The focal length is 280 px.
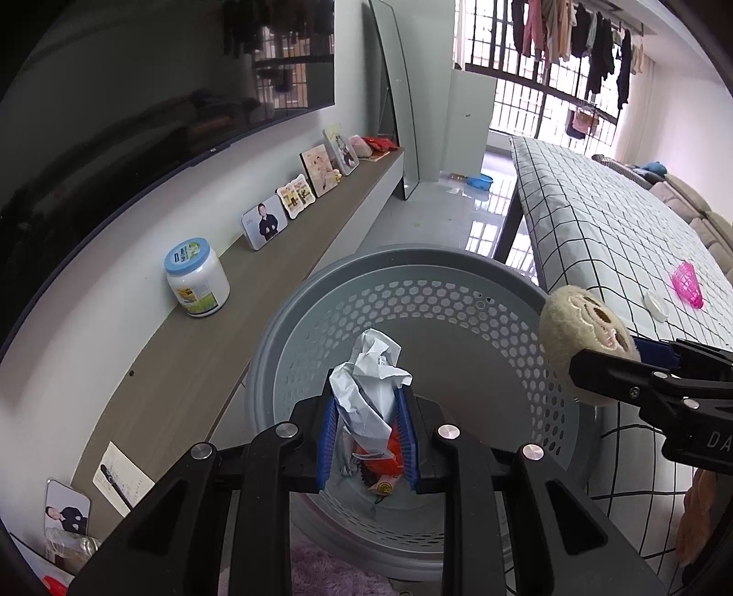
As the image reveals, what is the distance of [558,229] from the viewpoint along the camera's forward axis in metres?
0.303

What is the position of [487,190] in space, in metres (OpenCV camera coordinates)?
(1.031, -0.986, 2.108)

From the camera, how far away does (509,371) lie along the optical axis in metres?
0.272

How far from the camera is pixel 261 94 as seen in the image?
0.594 meters

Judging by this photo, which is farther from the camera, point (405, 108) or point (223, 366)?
point (405, 108)

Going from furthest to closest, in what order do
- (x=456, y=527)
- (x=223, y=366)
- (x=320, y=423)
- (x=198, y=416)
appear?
(x=223, y=366) → (x=198, y=416) → (x=320, y=423) → (x=456, y=527)

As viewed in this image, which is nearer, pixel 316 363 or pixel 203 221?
pixel 316 363

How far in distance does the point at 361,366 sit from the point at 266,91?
86.7 cm

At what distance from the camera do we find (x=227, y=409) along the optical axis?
0.479 meters

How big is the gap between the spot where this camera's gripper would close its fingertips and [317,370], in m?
0.149

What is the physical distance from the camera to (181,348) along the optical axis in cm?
55.4

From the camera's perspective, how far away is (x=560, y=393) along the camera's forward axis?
0.194 metres

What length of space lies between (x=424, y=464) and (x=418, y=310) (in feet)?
0.785

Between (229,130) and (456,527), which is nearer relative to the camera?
(456,527)

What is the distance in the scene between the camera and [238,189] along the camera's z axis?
76.7 centimetres

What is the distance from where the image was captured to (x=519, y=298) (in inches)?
9.35

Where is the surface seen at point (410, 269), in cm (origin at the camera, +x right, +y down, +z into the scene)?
(4.2, -3.5, 26.6)

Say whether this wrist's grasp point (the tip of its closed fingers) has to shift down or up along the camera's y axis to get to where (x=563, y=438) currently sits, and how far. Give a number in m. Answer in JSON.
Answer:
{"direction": "down", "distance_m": 0.072}

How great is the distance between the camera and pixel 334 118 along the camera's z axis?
1193mm

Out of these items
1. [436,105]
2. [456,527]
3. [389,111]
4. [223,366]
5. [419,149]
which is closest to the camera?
[456,527]

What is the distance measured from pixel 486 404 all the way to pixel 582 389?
213 mm

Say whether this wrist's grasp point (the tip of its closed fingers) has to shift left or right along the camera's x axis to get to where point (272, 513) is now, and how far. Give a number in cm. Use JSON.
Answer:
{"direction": "left", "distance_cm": 2.0}

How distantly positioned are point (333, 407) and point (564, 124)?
4307mm

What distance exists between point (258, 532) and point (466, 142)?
240.9 centimetres

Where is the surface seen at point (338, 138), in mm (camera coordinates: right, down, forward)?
(-131, -780, 1142)

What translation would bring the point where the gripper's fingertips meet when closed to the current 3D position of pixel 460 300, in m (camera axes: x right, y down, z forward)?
(0.098, -0.041, 0.150)

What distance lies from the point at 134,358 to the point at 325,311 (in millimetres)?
625
